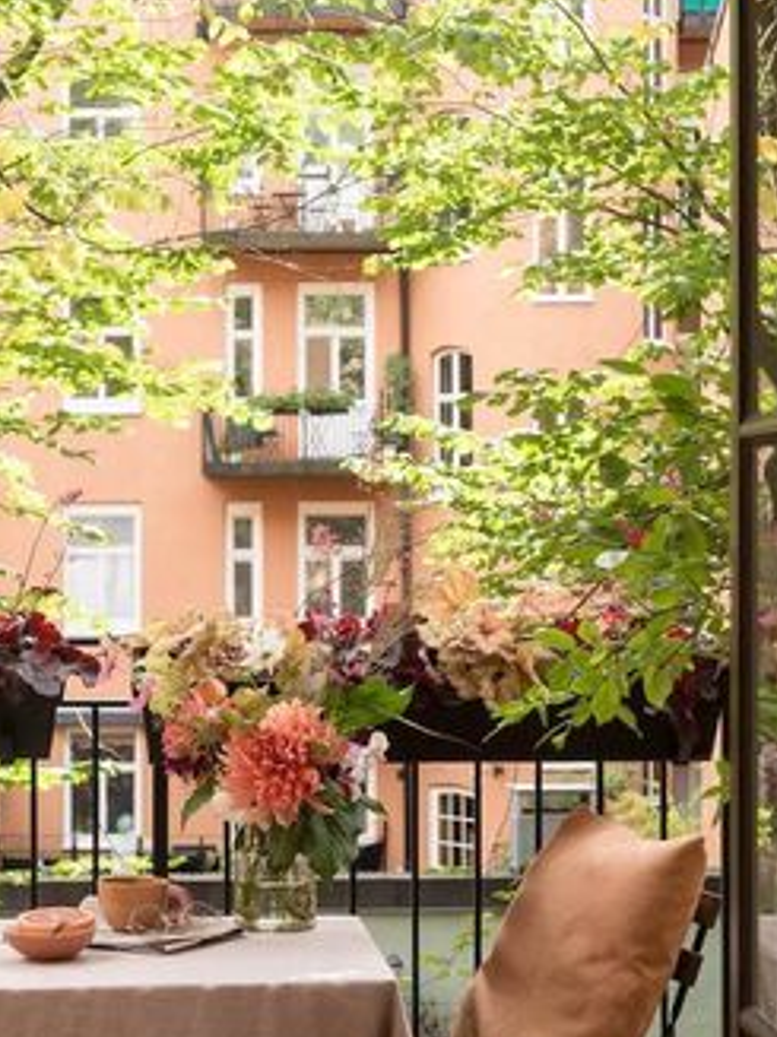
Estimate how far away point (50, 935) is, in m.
3.266
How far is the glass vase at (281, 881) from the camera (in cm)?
352.7
